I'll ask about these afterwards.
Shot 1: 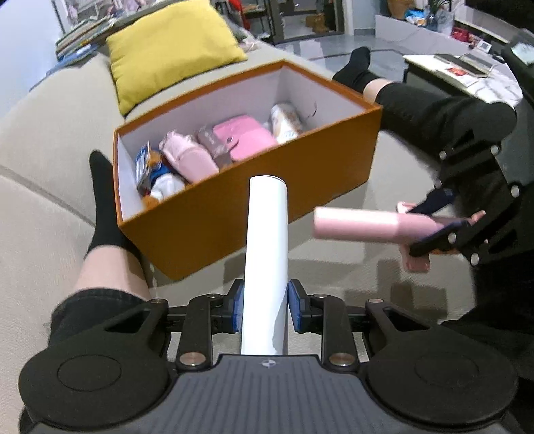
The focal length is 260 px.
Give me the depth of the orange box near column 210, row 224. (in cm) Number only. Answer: 25.1
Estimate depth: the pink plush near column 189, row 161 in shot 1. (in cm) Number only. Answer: 28.6
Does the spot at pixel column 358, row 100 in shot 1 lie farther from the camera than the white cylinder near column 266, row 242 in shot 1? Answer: yes
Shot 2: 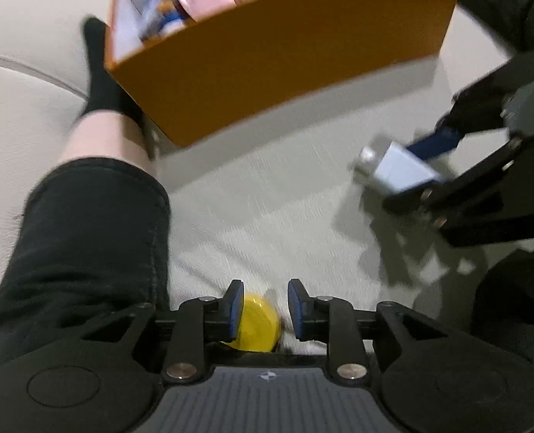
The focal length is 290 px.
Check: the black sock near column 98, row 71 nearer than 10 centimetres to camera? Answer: no
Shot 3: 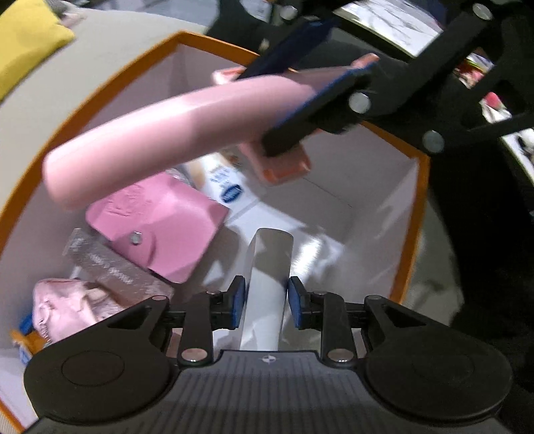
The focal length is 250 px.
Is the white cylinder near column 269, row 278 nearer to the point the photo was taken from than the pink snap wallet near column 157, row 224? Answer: yes
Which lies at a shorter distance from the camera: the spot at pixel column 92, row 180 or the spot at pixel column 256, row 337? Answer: spot at pixel column 92, row 180
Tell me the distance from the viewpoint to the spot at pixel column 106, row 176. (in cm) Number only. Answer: 7.8
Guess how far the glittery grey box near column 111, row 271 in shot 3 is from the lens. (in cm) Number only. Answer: 14.6
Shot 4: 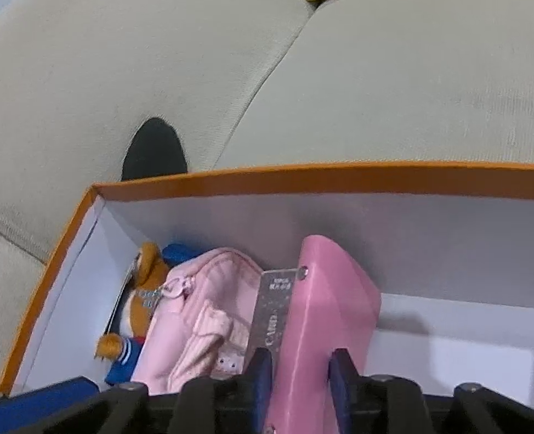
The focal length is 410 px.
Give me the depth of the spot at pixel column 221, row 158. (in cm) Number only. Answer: 39.5
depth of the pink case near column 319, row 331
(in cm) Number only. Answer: 12.6
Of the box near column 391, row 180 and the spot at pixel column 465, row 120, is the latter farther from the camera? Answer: yes
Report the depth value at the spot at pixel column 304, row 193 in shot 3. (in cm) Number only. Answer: 23.9
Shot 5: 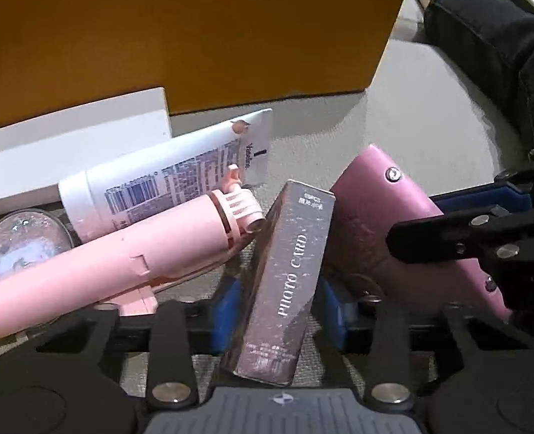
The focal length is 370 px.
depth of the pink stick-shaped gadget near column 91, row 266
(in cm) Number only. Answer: 15.8
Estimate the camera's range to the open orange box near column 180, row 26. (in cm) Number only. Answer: 18.0
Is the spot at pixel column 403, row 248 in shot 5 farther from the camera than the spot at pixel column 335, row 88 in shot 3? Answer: yes
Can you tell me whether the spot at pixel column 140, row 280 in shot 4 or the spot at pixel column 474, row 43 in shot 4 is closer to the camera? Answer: spot at pixel column 140, row 280 in shot 4
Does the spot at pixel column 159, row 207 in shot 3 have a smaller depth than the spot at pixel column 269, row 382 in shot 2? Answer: no
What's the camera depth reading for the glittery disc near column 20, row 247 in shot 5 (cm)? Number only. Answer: 17.6
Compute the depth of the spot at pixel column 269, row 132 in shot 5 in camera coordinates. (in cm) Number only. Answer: 19.5
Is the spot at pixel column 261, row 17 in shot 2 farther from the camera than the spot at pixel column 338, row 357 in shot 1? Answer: yes
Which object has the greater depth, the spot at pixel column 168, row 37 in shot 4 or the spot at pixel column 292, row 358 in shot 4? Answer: spot at pixel column 168, row 37 in shot 4
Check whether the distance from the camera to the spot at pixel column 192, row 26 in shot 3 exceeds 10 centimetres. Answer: yes
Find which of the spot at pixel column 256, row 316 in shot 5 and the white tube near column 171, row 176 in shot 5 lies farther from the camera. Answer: white tube near column 171, row 176 in shot 5
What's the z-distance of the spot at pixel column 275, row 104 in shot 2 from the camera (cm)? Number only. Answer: 25.2
